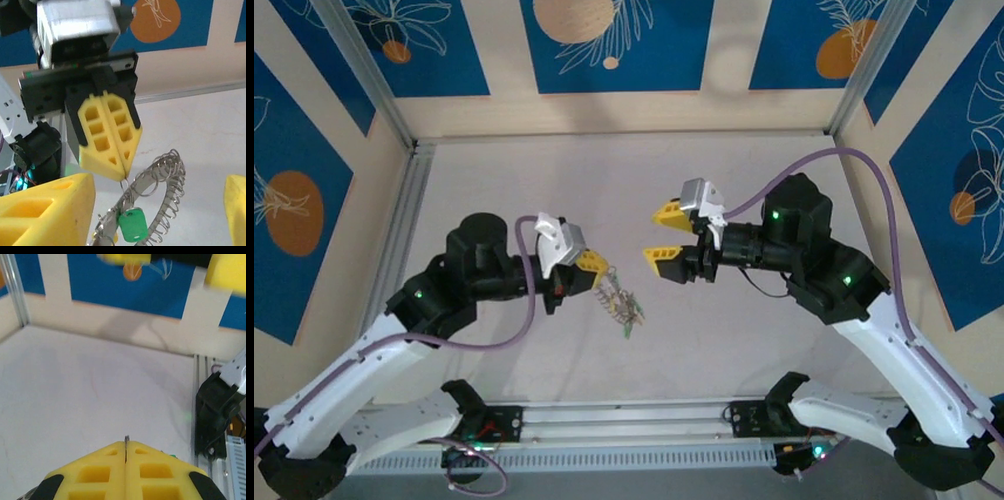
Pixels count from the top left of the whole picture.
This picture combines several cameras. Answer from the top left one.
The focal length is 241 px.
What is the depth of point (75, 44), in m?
0.14
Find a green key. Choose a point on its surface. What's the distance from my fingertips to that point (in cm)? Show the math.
Where the fingertips would meet: at (159, 185), depth ≈ 9.4 cm
Green key: at (131, 224), depth ≈ 18.1 cm
Forward = object depth - fingertip depth = 18.1 - 9.4 = 8.7 cm
Right of the fingertips ≈ -2.0 cm
Down from the fingertips ≈ 6.2 cm
Distance = sqrt(forward^2 + right^2 + down^2) = sqrt(8.7^2 + (-2.0)^2 + 6.2^2) = 10.9 cm
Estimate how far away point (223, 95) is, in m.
0.83
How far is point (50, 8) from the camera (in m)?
0.13
